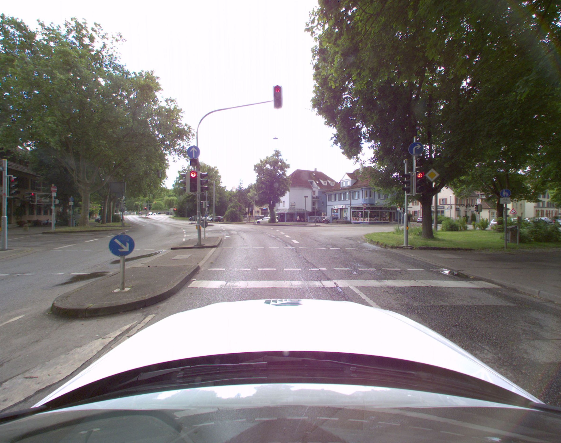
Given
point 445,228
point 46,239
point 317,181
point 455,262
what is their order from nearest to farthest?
point 455,262, point 46,239, point 445,228, point 317,181

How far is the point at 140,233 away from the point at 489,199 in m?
34.2

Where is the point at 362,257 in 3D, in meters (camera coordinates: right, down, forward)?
(2.88, 1.25, 8.08)

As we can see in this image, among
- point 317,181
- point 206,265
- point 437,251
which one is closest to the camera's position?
point 206,265

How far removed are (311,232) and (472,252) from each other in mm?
12022

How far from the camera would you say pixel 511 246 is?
457 inches

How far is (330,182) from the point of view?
2475 inches

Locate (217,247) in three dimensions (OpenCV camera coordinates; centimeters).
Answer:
(-283, 114, 1018)

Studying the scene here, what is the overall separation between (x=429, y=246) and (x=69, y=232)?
26.9 metres

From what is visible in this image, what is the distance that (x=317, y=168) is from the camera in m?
66.2

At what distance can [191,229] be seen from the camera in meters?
23.1

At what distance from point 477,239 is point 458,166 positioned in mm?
6607

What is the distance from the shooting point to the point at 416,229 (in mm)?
18633

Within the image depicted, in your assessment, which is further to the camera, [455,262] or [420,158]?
[420,158]

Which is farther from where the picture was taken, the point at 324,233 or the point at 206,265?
the point at 324,233

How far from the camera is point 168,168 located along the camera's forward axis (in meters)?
36.2

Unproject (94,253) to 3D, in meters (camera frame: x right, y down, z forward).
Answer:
(-7.75, 1.31, 9.50)

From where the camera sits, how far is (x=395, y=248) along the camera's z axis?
10.4 metres

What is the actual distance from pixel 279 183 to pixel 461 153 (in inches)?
973

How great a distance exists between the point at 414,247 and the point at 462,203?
173 ft

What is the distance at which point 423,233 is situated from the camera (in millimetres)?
14700

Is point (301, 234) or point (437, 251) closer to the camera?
point (437, 251)

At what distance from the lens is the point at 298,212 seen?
65573mm
